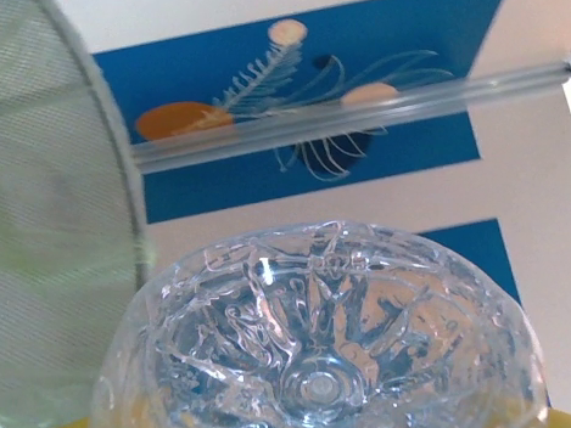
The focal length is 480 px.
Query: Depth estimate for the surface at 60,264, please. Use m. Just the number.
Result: 0.364
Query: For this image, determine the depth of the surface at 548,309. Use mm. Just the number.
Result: 765
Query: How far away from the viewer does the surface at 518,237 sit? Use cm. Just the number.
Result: 80.1
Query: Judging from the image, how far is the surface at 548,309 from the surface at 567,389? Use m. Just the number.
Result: 0.132
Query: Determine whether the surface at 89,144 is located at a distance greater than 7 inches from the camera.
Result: Yep.
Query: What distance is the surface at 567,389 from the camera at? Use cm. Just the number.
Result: 73.0
